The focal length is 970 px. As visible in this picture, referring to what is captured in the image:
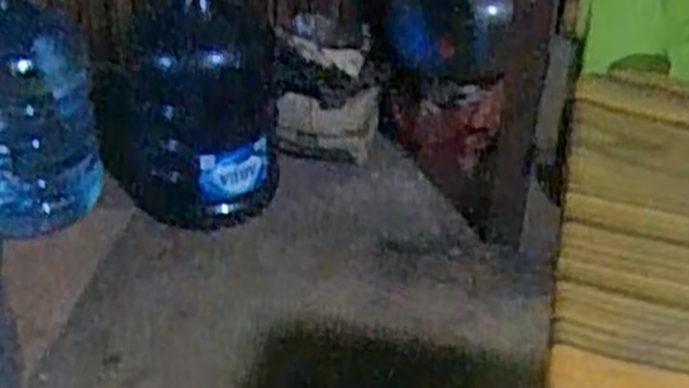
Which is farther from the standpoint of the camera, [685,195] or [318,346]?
[318,346]

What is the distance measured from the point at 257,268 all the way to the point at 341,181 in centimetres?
25.2

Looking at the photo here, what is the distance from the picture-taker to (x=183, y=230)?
1.654 m

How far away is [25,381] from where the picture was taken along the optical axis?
1375 mm

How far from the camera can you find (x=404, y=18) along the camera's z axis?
1664mm

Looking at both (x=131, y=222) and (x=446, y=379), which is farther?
(x=131, y=222)

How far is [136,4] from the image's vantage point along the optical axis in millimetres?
1497

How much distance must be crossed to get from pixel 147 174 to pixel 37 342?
35.6 centimetres

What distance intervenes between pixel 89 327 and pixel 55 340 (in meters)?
0.056

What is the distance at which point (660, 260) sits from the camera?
633 mm

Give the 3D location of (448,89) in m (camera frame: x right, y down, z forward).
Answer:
(0.187, -0.188, 1.750)

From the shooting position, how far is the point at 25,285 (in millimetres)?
1431

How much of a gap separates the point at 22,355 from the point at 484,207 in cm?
86.9

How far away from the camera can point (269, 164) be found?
168.8 cm

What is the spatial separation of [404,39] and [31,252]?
2.392ft

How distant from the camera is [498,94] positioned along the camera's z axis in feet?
5.619

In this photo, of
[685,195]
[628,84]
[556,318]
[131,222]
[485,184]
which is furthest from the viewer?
[485,184]

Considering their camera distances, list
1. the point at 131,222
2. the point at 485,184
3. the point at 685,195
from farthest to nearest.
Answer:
the point at 485,184, the point at 131,222, the point at 685,195

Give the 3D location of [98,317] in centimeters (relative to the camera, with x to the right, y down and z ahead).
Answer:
(-37.8, 19.0, 148.3)

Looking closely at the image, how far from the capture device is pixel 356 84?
1756 mm

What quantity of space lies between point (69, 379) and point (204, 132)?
472mm

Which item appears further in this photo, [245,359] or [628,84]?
[245,359]

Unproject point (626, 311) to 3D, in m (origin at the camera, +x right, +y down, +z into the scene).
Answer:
(0.170, 0.070, 0.599)
